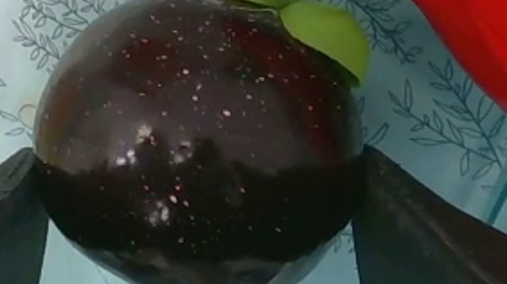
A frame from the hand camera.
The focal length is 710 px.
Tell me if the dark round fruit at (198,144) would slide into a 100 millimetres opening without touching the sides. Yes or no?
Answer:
yes
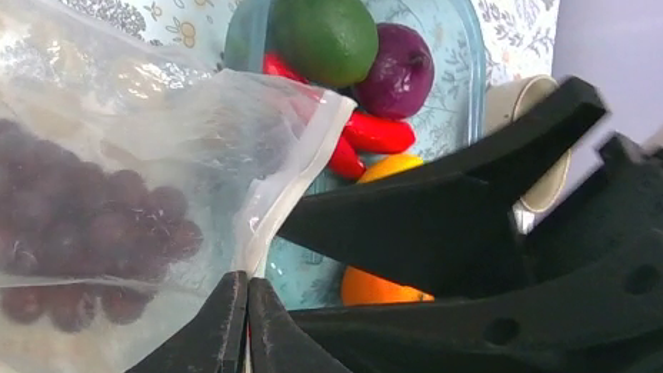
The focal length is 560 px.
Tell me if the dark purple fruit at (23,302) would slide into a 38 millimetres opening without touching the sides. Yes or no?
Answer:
yes
